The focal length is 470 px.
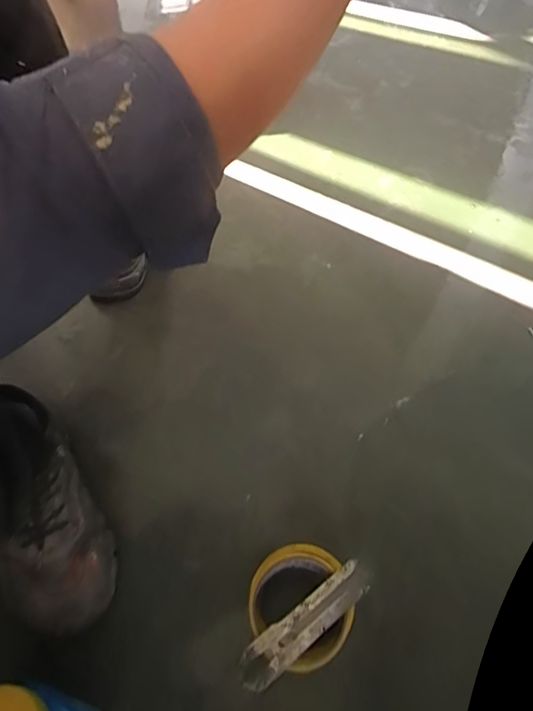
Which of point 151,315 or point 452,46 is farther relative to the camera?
point 452,46

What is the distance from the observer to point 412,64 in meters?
1.247

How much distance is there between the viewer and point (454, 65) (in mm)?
1251

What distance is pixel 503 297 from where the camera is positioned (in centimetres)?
70.0

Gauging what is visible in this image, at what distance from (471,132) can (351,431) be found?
81.2 cm

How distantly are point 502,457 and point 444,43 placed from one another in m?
1.331

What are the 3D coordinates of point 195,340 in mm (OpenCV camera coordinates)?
(-104, -22, 684)

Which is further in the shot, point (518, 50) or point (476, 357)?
point (518, 50)

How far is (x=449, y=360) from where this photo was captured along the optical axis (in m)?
0.631

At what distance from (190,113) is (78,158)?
4.1cm

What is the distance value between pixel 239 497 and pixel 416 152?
841 millimetres

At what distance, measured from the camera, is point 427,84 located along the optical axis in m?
1.175

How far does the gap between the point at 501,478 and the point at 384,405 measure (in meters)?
0.155

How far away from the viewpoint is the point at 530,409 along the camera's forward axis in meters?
0.587

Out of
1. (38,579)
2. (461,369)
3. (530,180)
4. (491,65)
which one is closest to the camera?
(38,579)

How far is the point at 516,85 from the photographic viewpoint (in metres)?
1.166

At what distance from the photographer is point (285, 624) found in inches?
15.32

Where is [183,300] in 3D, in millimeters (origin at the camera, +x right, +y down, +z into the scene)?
(-134, -88, 745)

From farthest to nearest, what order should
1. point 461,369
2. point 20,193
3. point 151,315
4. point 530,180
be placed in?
point 530,180 > point 151,315 > point 461,369 > point 20,193

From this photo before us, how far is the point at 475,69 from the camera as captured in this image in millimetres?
1230

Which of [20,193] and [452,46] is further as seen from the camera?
[452,46]

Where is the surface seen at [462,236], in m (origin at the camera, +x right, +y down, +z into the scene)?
(0.333, -0.203, 0.790)

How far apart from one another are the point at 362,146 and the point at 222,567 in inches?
34.06
